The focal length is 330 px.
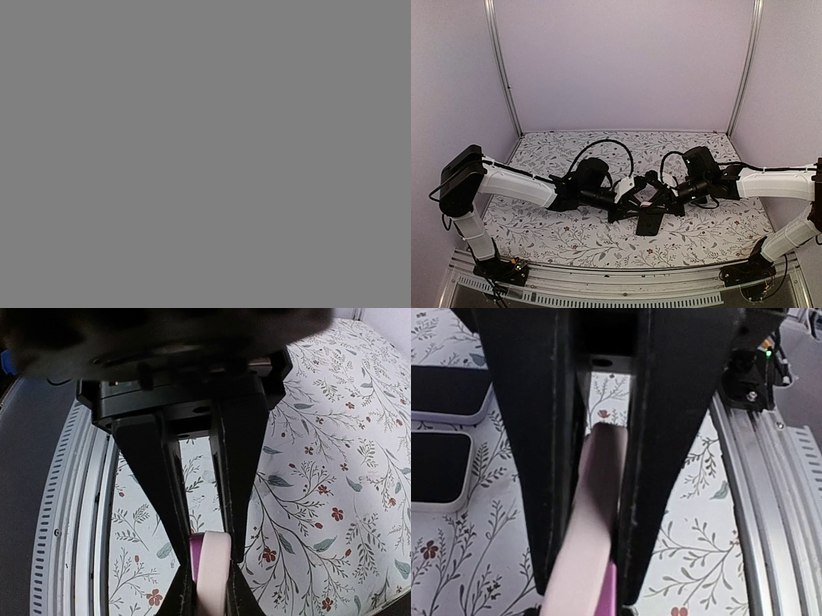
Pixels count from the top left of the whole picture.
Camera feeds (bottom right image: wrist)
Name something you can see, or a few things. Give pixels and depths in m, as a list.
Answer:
- slotted metal rail (794, 517): 0.279 m
- pale pink phone case (594, 517): 0.079 m

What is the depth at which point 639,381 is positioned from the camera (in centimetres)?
6.6

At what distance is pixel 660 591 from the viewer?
223 mm

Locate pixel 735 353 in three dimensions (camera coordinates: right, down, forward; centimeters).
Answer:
(15.3, -13.5, 38.7)

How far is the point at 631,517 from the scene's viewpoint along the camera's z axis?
73 millimetres

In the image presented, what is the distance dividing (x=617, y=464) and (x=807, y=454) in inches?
12.81

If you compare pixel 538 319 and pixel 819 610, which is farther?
pixel 819 610

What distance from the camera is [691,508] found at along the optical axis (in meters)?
0.27

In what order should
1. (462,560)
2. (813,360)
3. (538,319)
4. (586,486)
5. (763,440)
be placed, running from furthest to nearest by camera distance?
1. (813,360)
2. (763,440)
3. (462,560)
4. (586,486)
5. (538,319)

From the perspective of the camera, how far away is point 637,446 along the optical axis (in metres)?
0.07

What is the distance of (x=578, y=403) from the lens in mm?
79

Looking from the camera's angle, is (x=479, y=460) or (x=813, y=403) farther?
(x=813, y=403)

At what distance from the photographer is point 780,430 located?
1.142ft

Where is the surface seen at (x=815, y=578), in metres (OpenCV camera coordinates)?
(0.175, 0.100, 0.243)

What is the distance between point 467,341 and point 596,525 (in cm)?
37.6

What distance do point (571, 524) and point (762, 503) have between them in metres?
0.25

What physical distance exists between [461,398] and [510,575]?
177 millimetres

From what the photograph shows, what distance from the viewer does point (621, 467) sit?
0.291 feet
